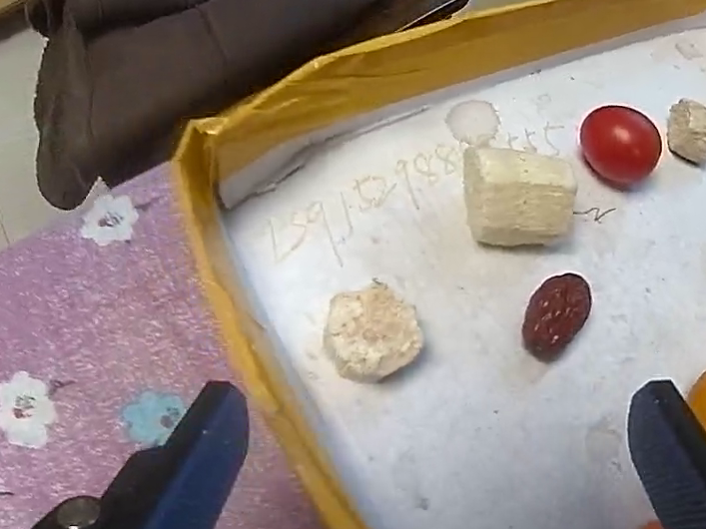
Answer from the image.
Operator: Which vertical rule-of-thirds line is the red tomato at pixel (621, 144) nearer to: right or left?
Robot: right
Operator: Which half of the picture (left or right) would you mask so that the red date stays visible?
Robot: left
